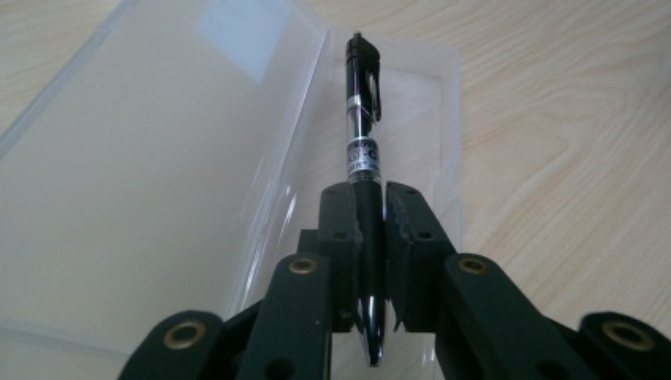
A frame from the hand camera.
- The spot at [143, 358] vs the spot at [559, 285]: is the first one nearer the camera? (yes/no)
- yes
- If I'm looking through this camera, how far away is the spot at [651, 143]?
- about 18.9 cm
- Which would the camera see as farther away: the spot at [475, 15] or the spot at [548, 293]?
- the spot at [475, 15]
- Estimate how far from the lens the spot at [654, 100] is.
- about 20.7 cm
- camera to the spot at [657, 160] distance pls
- about 18.2 cm
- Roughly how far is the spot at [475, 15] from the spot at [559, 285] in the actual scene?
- about 18.7 cm
